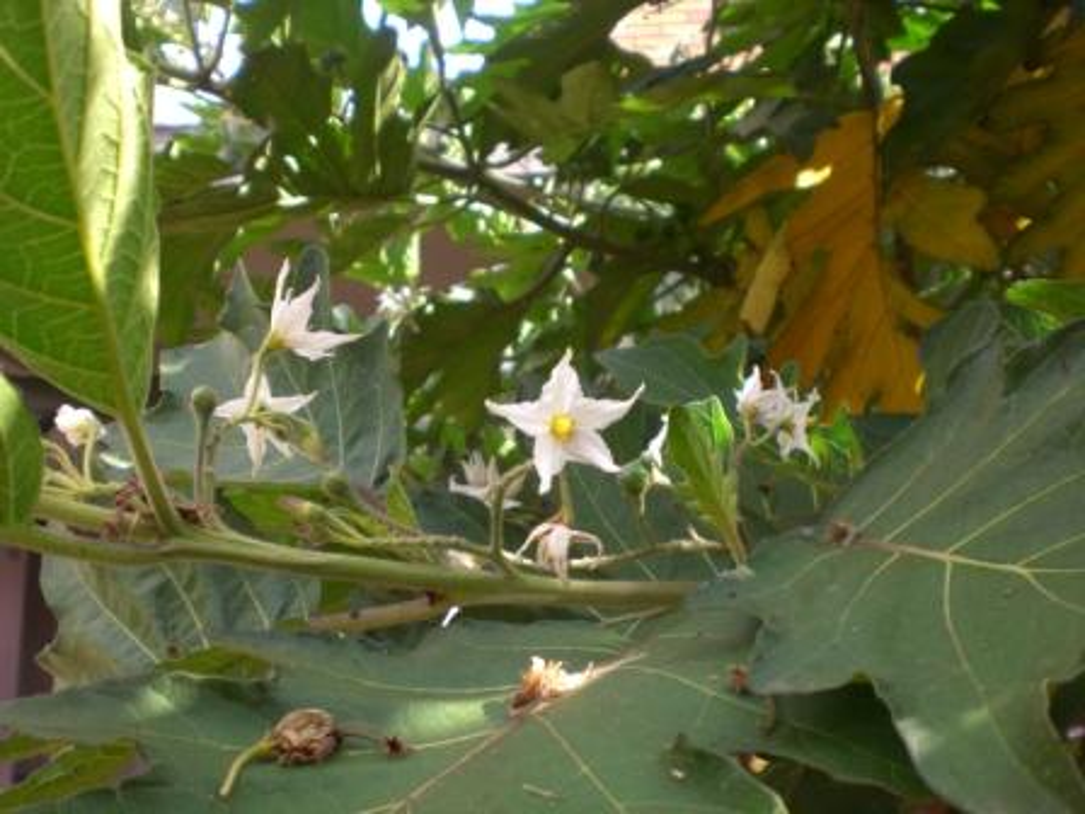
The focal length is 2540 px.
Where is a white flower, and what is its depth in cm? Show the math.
Pixel: (565, 422)
Edges: (488, 408), (623, 415)
Span in pixels = √((623 − 488)² + (415 − 408)²) = 135 px
True span ≈ 3.2 cm
Distance = focal length × true span ÷ span in pixels = 2540 × 3.2 ÷ 135 = 60.2 cm
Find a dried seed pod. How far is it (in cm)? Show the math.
Pixel: (306, 737)
Edges: (272, 742), (340, 732)
Span in pixels = √((340 − 272)² + (742 − 732)²) = 69 px
True span ≈ 1.3 cm
Distance = focal length × true span ÷ span in pixels = 2540 × 1.3 ÷ 69 = 47.9 cm
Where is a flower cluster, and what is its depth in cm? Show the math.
Pixel: (257, 383)
Edges: (253, 471), (316, 282)
Span in pixels = √((316 − 253)² + (471 − 282)²) = 199 px
True span ≈ 4.8 cm
Distance = focal length × true span ÷ span in pixels = 2540 × 4.8 ÷ 199 = 61.3 cm
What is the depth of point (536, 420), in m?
0.592
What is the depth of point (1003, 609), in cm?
48.4
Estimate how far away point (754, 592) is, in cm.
51.4
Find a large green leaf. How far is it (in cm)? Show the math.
Pixel: (156, 614)
Edges: (59, 626), (316, 592)
Span in pixels = √((316 − 59)² + (626 − 592)²) = 259 px
True span ≈ 6.8 cm
Distance = focal length × true span ÷ span in pixels = 2540 × 6.8 ÷ 259 = 66.7 cm
